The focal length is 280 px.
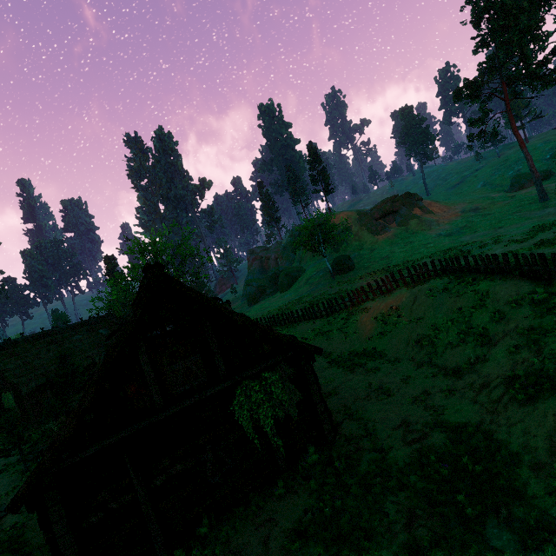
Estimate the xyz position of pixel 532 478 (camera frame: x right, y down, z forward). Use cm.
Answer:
(579, 454, 631)

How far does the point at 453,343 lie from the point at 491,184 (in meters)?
63.1

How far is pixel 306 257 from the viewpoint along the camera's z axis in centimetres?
5900

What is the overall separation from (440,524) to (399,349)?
33.8 feet

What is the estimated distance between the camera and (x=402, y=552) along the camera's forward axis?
589 centimetres

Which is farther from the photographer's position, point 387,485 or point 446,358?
point 446,358

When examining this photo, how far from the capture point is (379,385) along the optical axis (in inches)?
518

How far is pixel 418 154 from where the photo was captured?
73.9 metres

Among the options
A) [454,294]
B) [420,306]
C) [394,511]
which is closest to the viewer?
[394,511]

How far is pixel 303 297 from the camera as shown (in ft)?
127

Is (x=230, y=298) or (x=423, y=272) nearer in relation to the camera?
(x=423, y=272)

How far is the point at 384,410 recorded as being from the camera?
11.1 m

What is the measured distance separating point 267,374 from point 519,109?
95163mm

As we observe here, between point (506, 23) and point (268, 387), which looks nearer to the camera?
point (268, 387)

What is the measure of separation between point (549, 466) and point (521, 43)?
5175 cm

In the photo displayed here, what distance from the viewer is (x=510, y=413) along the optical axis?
7977 mm

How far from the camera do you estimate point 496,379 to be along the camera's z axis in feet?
30.9

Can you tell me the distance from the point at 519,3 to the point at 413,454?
5347cm

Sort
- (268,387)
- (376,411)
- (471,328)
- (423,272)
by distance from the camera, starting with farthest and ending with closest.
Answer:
(423,272) > (471,328) > (376,411) > (268,387)

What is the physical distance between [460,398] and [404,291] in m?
9.50

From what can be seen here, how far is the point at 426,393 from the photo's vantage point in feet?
36.9

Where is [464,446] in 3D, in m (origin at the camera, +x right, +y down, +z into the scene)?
(5.36, 4.86, 7.99)

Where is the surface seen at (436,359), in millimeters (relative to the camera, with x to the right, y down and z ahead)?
(7619, 3903, 13359)
